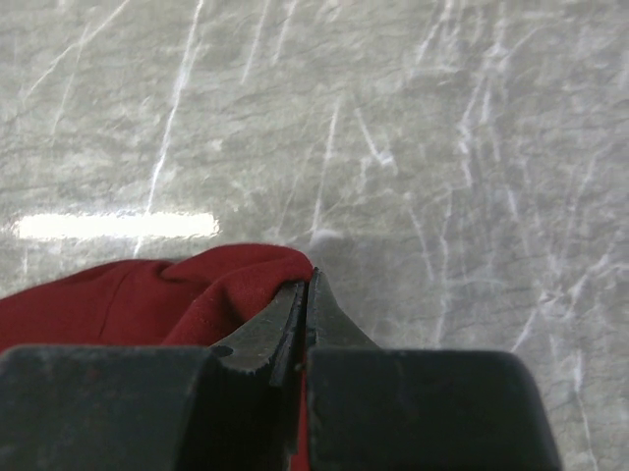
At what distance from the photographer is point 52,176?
26.9 centimetres

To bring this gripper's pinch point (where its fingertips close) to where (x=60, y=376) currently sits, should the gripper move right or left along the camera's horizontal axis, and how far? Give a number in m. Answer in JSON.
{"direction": "left", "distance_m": 0.017}

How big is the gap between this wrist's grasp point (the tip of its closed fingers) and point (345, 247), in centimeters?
13.1

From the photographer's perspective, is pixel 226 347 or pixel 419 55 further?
pixel 419 55

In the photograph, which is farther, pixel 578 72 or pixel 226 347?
pixel 578 72

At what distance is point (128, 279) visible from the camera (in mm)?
256

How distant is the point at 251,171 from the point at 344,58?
104 mm

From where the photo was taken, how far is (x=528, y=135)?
28.1 cm

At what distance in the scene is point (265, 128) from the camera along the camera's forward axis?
273 millimetres

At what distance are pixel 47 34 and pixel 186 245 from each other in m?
0.175

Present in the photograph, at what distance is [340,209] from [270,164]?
0.194 ft

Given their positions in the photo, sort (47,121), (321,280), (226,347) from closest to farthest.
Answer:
(226,347) → (321,280) → (47,121)

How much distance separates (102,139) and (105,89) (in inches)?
1.38

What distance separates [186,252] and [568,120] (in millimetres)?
295

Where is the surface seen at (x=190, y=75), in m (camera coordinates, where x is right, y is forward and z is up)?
(-0.093, 0.270, 0.112)

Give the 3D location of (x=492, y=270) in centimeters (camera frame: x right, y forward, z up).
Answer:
(12.5, 28.3, -2.7)

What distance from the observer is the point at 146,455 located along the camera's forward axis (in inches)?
1.14

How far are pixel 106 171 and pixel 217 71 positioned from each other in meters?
0.105

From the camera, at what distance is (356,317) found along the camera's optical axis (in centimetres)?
27.9

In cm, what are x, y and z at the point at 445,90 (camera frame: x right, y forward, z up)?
(8.9, 27.8, 10.3)

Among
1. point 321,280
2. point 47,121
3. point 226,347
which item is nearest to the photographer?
point 226,347

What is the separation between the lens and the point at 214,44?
270 millimetres

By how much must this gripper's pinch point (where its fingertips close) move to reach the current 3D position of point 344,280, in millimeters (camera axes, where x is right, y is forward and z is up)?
(21, 129, -15)

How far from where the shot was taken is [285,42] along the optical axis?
0.893ft

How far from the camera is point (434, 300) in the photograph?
281mm

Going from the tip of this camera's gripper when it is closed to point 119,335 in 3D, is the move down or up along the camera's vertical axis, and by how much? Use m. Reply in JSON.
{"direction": "down", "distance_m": 0.048}
